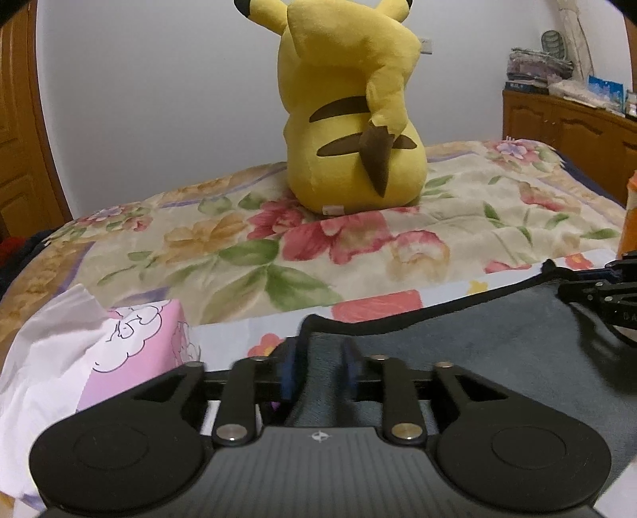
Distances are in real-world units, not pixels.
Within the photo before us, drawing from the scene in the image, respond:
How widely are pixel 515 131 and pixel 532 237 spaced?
1490 millimetres

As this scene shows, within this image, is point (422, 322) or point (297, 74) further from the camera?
point (297, 74)

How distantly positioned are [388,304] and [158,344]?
0.173m

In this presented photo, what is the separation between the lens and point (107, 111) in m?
0.981

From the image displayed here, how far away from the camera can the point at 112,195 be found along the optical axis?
122.8cm

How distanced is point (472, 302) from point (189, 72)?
141.6 centimetres

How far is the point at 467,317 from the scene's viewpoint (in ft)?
0.673

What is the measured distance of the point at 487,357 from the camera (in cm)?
17.0

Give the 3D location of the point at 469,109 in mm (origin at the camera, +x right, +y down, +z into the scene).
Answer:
(826, -929, 1319)

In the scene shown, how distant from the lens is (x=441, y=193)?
18.63 inches

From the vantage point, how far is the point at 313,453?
53 mm

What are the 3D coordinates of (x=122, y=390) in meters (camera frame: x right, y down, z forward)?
(-0.099, 0.057, 0.115)

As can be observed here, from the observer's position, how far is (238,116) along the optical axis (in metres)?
1.180

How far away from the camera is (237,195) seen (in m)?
0.556

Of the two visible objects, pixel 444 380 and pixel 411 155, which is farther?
pixel 411 155

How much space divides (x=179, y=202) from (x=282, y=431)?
2.024 ft

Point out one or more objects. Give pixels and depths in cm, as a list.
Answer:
- bed [358,239]: 37.0 cm
- yellow plush toy [350,120]: 36.9 cm
- pink tissue pack [131,343]: 14.1 cm
- floral bedspread [457,223]: 38.8 cm

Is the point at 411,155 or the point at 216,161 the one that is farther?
the point at 216,161
